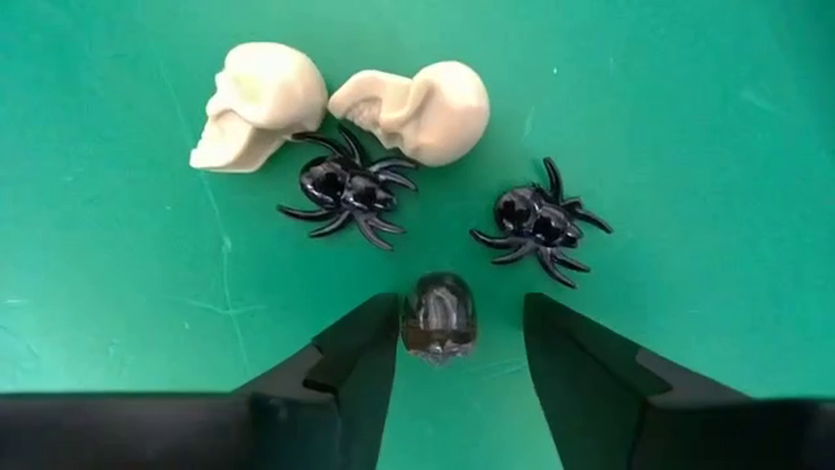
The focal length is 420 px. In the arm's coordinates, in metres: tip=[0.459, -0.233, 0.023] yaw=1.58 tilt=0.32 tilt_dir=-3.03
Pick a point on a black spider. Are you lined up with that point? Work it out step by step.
Black spider: at (535, 213)
Going straight down, the gripper lands at: (464, 308)
Gap right in the picture ≈ 0.016 m
Gap up in the picture ≈ 0.024 m
Picture right, in the arm's axes = (cos(yaw), sin(yaw)) = (cos(1.58), sin(1.58)) = (-0.009, 1.000)
Picture up, in the arm's axes = (-sin(yaw), cos(yaw)) = (-1.000, -0.009)
Move = gap right × picture right + gap up × picture up = 0.016 × (-0.009, 1.000) + 0.024 × (-1.000, -0.009) = (-0.024, 0.016) m
Goal = tip + move = (0.459, -0.233) + (-0.024, 0.016) = (0.435, -0.217) m
Length of the move = √((-0.024)² + 0.016²) = 0.029 m
Lined up (within 0.02 m)? 0.029 ≥ 0.02, so no
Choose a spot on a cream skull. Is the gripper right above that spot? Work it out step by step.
Cream skull: at (268, 103)
Going straight down, the gripper lands at: (464, 308)
Gap right in the picture ≈ -0.043 m
Gap up in the picture ≈ 0.047 m
Picture right, in the arm's axes = (cos(yaw), sin(yaw)) = (cos(1.58), sin(1.58)) = (-0.009, 1.000)
Picture up, in the arm's axes = (-sin(yaw), cos(yaw)) = (-1.000, -0.009)
Move = gap right × picture right + gap up × picture up = -0.043 × (-0.009, 1.000) + 0.047 × (-1.000, -0.009) = (-0.047, -0.043) m
Goal = tip + move = (0.459, -0.233) + (-0.047, -0.043) = (0.412, -0.276) m
Length of the move = √((-0.047)² + (-0.043)²) = 0.064 m
Lined up (within 0.02 m)? 0.064 ≥ 0.02, so no
